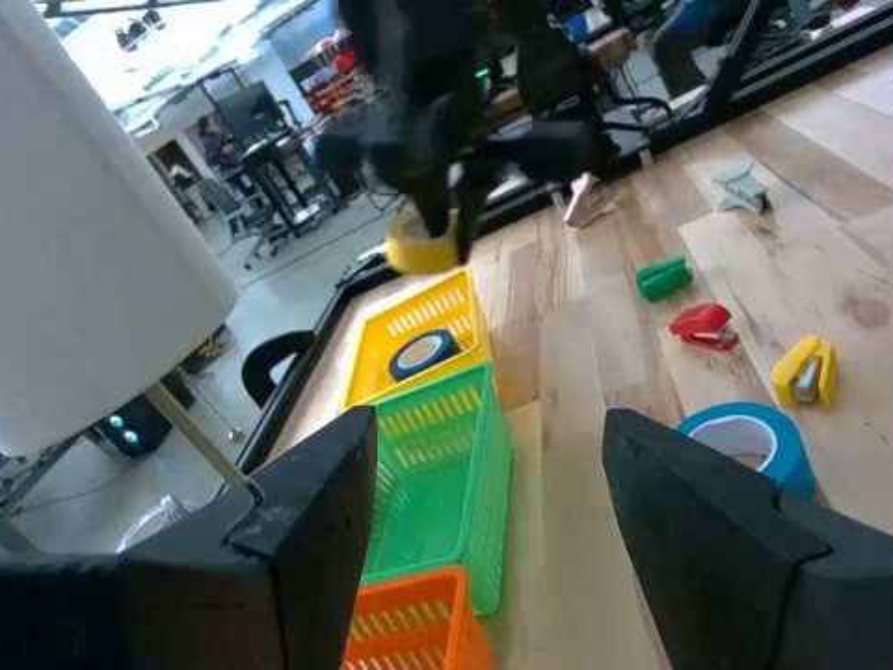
fingertip-to-yellow basket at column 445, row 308 lateral offset: Left 0.014 metres.
hand lateral shift for the blue tape roll at column 733, row 427: Right 0.127 metres.
forward reach from the gripper tips to the yellow basket: 0.430 metres.
remaining stroke from fingertips to the blue tape roll at column 733, row 427: 0.161 metres.
fingertip-to-red stapler at column 700, row 328 distance: 0.301 metres.
gripper tip distance to the yellow stapler at column 804, row 373: 0.258 metres.
